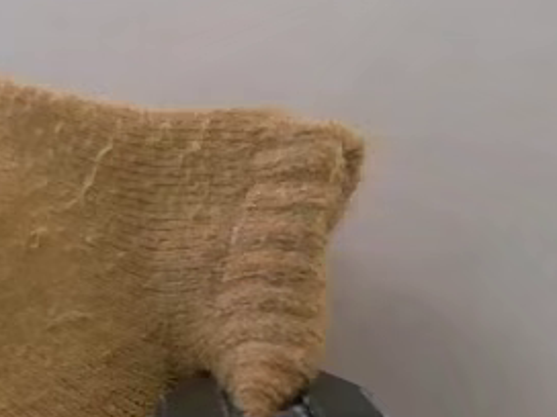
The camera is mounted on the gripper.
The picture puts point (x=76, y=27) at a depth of 6 inches.
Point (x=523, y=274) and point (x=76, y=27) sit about 3 inches from each other.
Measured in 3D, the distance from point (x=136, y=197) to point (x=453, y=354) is 2 inches.
